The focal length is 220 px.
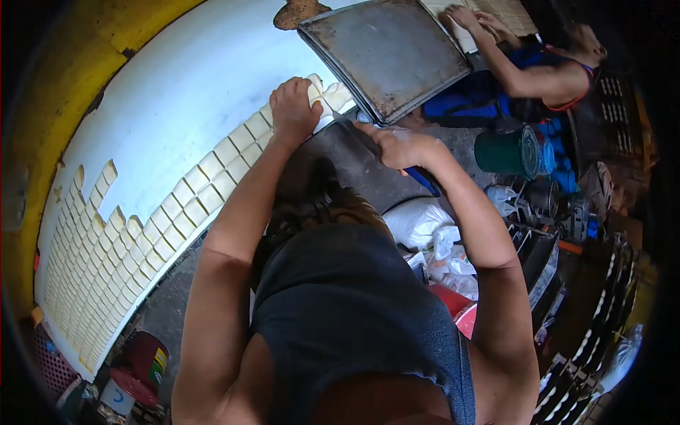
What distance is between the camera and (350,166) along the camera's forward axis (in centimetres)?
130.3

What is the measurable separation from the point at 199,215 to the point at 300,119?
0.300m

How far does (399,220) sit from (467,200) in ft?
3.529

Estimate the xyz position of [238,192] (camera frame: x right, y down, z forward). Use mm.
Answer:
(-146, -37, 323)

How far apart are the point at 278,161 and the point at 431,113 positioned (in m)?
0.757

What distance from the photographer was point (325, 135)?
3.960 feet

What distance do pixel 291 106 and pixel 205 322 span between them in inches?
15.05

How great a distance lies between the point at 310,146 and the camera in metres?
1.225

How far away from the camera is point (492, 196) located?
4.810ft

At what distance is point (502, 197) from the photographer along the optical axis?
1370 millimetres

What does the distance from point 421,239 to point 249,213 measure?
3.639 ft

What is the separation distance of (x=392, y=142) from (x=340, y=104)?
0.678 ft

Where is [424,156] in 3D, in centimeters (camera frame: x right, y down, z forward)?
(13.7, -8.7, 29.0)

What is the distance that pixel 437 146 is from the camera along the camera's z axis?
280 millimetres

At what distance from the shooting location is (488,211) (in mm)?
262

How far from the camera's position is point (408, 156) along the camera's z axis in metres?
0.307

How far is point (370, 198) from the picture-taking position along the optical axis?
1403 mm

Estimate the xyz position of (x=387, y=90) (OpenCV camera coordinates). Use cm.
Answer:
(13.0, -29.1, 43.2)
